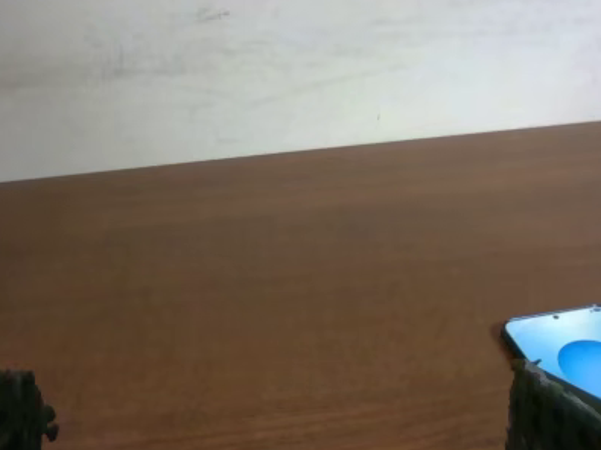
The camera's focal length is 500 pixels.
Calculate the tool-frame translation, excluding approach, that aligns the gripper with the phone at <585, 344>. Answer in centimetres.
18.9 centimeters right, 12.9 centimeters down
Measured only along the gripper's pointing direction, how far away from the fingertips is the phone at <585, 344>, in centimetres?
16.8 centimeters
